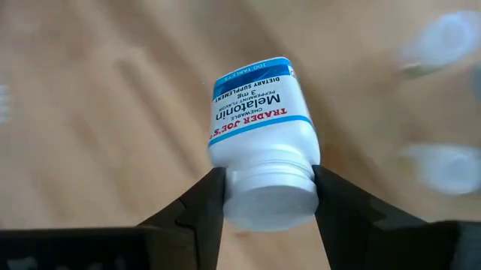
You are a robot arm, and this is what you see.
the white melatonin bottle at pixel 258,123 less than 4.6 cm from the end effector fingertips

yep

